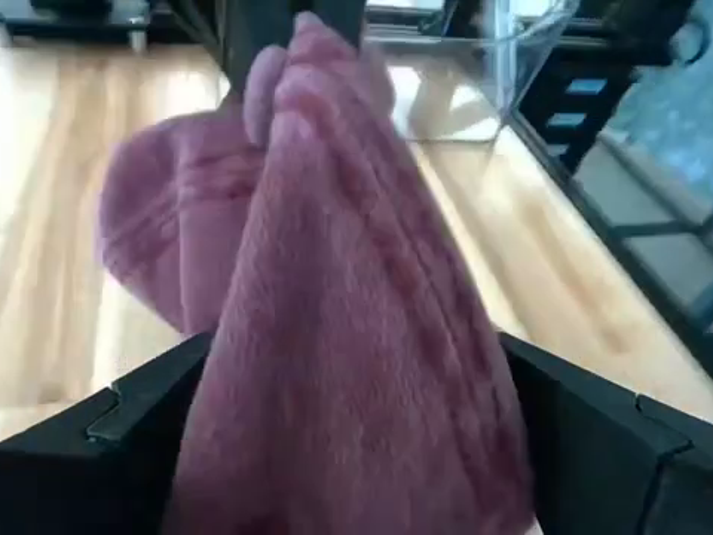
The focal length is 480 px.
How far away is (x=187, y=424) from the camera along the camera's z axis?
0.234 feet

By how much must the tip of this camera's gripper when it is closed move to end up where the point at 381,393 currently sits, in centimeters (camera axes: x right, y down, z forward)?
(0.1, 0.0, -3.4)

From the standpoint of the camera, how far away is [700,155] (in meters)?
1.980

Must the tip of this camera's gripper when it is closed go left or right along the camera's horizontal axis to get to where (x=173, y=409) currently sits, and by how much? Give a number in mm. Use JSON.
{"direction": "left", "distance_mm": 31}

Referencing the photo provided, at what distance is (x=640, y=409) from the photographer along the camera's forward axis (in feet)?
0.239

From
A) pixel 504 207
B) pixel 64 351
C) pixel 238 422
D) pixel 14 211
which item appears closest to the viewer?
pixel 238 422

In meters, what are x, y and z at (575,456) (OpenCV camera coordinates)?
(0.035, 0.030, 0.078)

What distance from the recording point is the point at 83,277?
244mm

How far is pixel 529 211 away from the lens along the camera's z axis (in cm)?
35.4

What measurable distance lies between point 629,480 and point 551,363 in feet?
0.085

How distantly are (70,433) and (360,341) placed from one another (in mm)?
42

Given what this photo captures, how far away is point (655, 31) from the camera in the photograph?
22.19 inches

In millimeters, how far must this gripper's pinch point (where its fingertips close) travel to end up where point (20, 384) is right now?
178

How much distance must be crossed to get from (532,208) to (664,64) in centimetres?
39.2

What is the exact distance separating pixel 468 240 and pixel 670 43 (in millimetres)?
459

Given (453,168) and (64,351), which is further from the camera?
(453,168)

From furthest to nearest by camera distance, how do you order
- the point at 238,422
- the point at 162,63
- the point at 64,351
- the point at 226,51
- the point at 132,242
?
the point at 162,63 → the point at 64,351 → the point at 132,242 → the point at 226,51 → the point at 238,422

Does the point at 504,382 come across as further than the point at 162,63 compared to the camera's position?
No

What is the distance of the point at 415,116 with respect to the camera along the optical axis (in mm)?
379

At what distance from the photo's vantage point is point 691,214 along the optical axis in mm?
1929

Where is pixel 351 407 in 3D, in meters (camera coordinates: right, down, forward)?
(-0.001, 0.022, 0.075)

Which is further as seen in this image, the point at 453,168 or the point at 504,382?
the point at 453,168

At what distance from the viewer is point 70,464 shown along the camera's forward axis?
0.156 feet

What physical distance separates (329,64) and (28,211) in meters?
0.255

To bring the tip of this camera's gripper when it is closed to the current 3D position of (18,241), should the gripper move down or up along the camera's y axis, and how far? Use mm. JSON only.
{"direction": "up", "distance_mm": 34}

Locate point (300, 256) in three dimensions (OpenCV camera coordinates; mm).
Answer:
(-9, -2, 77)
